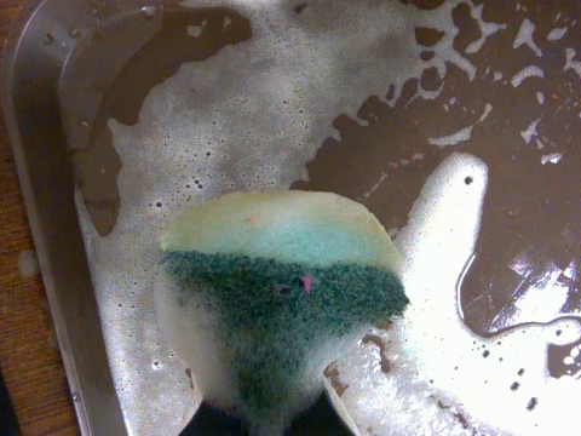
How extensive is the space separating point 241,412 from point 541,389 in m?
0.185

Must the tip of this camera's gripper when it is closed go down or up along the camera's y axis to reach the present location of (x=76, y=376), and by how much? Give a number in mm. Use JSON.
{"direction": "down", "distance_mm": 32}

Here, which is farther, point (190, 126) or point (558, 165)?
point (558, 165)

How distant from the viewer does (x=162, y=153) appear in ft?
0.509

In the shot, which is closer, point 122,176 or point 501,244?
point 122,176

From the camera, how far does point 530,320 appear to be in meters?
0.183

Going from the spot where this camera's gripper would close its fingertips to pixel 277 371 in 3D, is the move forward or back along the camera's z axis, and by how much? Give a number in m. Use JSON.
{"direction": "back", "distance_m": 0.023}

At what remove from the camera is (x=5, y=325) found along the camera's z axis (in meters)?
0.154

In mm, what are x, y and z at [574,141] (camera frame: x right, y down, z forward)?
(124, -34, 177)

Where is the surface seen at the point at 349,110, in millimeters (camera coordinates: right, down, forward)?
(24, -44, 163)

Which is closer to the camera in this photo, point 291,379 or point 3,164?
point 291,379

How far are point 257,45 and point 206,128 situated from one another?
39mm

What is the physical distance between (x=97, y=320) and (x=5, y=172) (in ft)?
0.228

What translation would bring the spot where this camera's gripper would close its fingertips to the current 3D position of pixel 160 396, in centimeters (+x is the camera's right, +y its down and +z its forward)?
(-5.0, 4.3, 7.0)

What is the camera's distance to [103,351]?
0.160 m

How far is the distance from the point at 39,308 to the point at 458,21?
0.688 ft

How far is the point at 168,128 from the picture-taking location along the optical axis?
15.4cm

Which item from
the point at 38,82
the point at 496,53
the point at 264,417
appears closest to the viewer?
the point at 264,417

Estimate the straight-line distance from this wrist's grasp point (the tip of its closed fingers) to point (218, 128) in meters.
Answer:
0.096

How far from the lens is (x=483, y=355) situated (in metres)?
0.182

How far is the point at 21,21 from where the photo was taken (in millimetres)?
145

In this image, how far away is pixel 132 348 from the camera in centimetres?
16.1

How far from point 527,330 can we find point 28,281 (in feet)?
0.717

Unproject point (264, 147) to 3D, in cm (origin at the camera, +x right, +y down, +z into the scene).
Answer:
(-1.1, -2.9, 16.0)

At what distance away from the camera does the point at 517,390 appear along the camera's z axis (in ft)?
0.611

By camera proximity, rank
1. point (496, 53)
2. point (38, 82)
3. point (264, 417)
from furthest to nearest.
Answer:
point (496, 53) → point (38, 82) → point (264, 417)

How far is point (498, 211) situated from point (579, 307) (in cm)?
6.2
